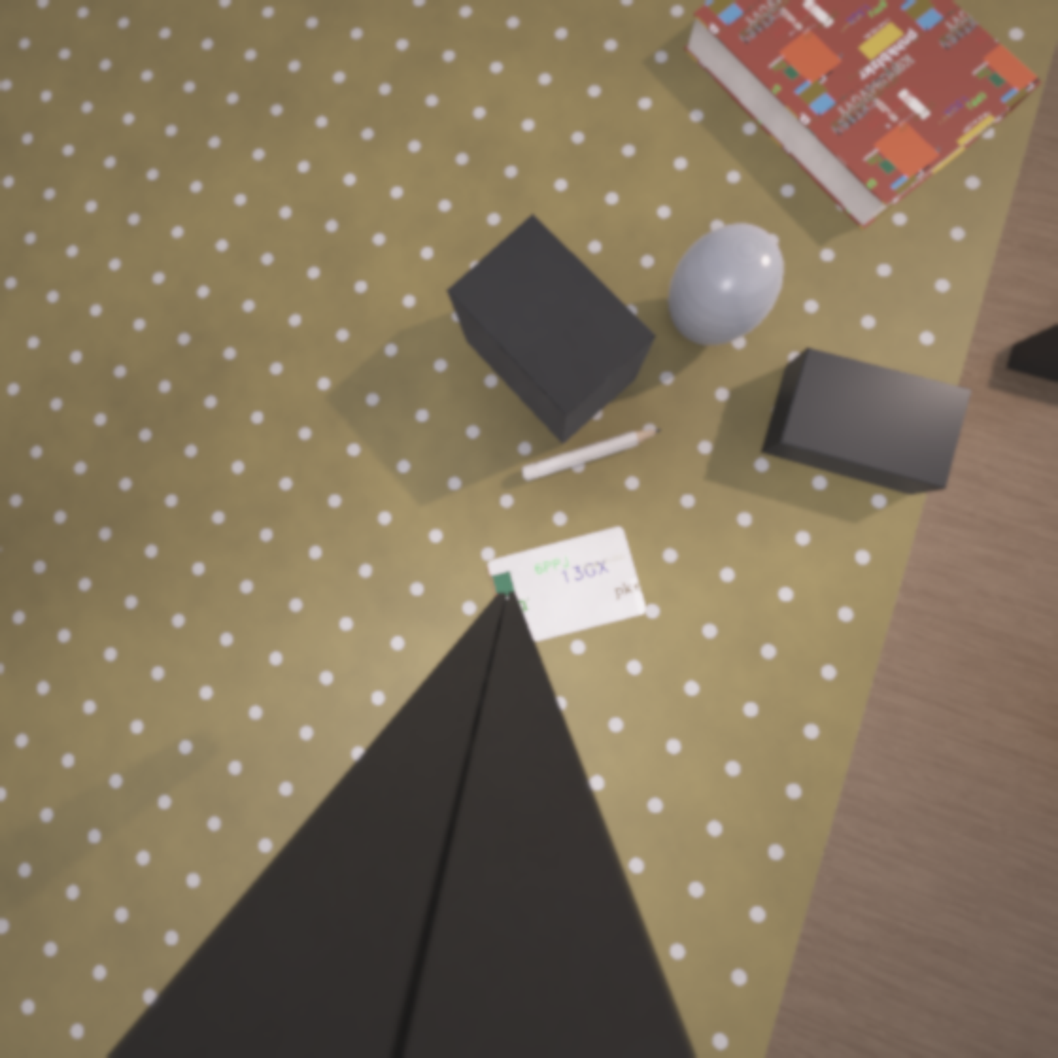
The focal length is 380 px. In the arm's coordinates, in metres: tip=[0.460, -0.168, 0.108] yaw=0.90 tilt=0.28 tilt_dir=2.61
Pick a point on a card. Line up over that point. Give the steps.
Card: at (571, 582)
Going straight down, the gripper lands at: (526, 588)
Offset right in the picture ~ 0.028 m
Offset up in the picture ~ 0.003 m
Picture right, in the arm's axes = (cos(yaw), sin(yaw)) = (cos(0.90), sin(0.90)) = (0.622, 0.783)
Picture up, in the arm's axes = (-sin(yaw), cos(yaw)) = (-0.783, 0.622)
Move = offset right * picture right + offset up * picture up = 0.028 * (0.622, 0.783) + 0.003 * (-0.783, 0.622) = (0.015, 0.024) m
Target = tip + move = (0.460, -0.168) + (0.015, 0.024) = (0.475, -0.144) m
Length of the move = sqrt(0.015**2 + 0.024**2) = 0.028 m
Lined up before moving (within 0.02 m)? 0.028 >= 0.02, so no
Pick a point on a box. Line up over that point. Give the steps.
Box: at (550, 327)
Going straight down, the gripper lands at: (526, 588)
Offset right in the picture ~ 0.018 m
Offset up in the picture ~ 0.136 m
Picture right, in the arm's axes = (cos(yaw), sin(yaw)) = (cos(0.90), sin(0.90)) = (0.622, 0.783)
Picture up, in the arm's axes = (-sin(yaw), cos(yaw)) = (-0.783, 0.622)
Move = offset right * picture right + offset up * picture up = 0.018 * (0.622, 0.783) + 0.136 * (-0.783, 0.622) = (-0.095, 0.099) m
Target = tip + move = (0.460, -0.168) + (-0.095, 0.099) = (0.365, -0.069) m
Length of the move = sqrt((-0.095)**2 + 0.099**2) = 0.137 m
Lined up before moving (within 0.02 m)? 0.137 >= 0.02, so no
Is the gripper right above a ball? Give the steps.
Ball: at (726, 284)
Going straight down, the gripper lands at: (526, 588)
Offset right in the picture ~ 0.106 m
Offset up in the picture ~ 0.152 m
Picture right, in the arm's axes = (cos(yaw), sin(yaw)) = (cos(0.90), sin(0.90)) = (0.622, 0.783)
Picture up, in the arm's axes = (-sin(yaw), cos(yaw)) = (-0.783, 0.622)
Move = offset right * picture right + offset up * picture up = 0.106 * (0.622, 0.783) + 0.152 * (-0.783, 0.622) = (-0.053, 0.178) m
Target = tip + move = (0.460, -0.168) + (-0.053, 0.178) = (0.407, 0.010) m
Length of the move = sqrt((-0.053)**2 + 0.178**2) = 0.186 m
Lined up (within 0.02 m)? 0.186 >= 0.02, so no
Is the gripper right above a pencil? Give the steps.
Pencil: at (586, 454)
Going straight down, the gripper lands at: (526, 588)
Offset right in the picture ~ 0.039 m
Offset up in the picture ~ 0.081 m
Picture right, in the arm's axes = (cos(yaw), sin(yaw)) = (cos(0.90), sin(0.90)) = (0.622, 0.783)
Picture up, in the arm's axes = (-sin(yaw), cos(yaw)) = (-0.783, 0.622)
Move = offset right * picture right + offset up * picture up = 0.039 * (0.622, 0.783) + 0.081 * (-0.783, 0.622) = (-0.039, 0.081) m
Target = tip + move = (0.460, -0.168) + (-0.039, 0.081) = (0.421, -0.087) m
Length of the move = sqrt((-0.039)**2 + 0.081**2) = 0.090 m
Lined up (within 0.02 m)? 0.090 >= 0.02, so no
